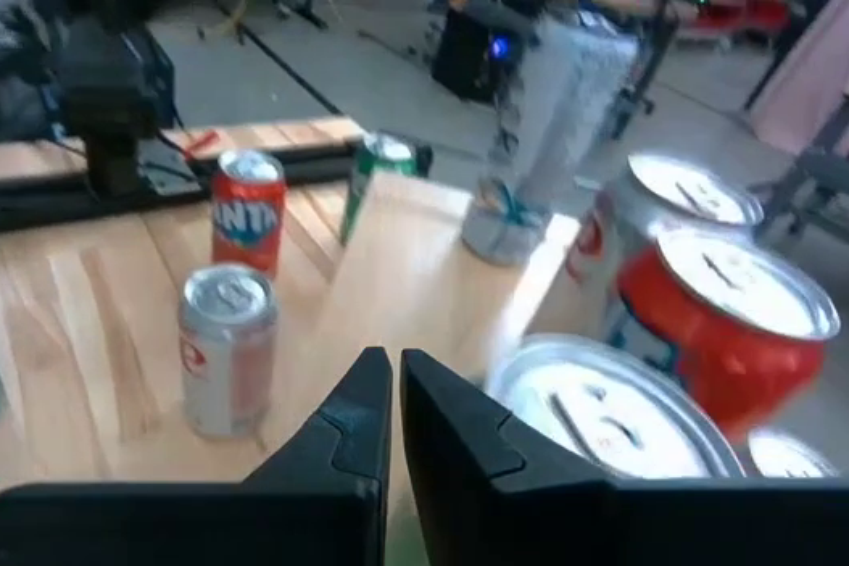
In a list sorted by increasing x-coordinate, would an object exactly at the image centre come after or before the red can near (250, 186)?
after
If an object at the centre and the Diet Coke can near (227, 300) were listed from left to right, would the Diet Coke can near (227, 300) be listed after or before the centre object?
before
